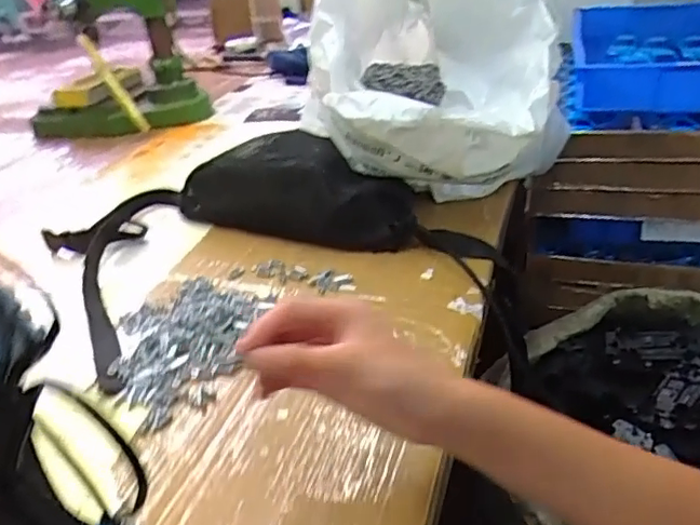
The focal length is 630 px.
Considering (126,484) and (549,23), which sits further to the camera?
(549,23)

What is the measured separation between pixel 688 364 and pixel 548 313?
36.9 cm

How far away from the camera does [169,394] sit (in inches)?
19.00

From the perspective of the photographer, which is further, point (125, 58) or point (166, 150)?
point (125, 58)

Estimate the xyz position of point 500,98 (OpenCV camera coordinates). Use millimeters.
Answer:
(179, -195, 751)

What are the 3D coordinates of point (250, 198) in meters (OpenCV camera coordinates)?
(-0.109, -0.070, 0.689)

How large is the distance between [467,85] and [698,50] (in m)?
0.678

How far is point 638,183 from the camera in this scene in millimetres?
1019

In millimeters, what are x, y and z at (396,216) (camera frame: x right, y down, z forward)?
(48, -47, 642)

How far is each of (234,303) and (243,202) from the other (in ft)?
0.506

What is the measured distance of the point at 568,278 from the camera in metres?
1.112

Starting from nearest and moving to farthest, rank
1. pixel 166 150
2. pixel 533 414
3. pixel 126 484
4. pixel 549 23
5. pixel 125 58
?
pixel 533 414 → pixel 126 484 → pixel 549 23 → pixel 166 150 → pixel 125 58

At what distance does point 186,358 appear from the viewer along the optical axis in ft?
1.696

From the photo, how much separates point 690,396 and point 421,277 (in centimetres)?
38.6

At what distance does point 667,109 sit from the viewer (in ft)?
3.303

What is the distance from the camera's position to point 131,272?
2.330 ft

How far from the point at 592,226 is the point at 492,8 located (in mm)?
456

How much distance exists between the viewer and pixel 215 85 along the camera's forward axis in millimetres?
1304

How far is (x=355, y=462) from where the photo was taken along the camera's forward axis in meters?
0.412

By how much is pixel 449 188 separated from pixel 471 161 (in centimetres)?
9.1

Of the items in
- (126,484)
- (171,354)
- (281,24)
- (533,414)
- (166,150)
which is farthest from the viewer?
(281,24)

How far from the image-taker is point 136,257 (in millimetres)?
713

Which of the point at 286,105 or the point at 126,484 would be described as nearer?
the point at 126,484
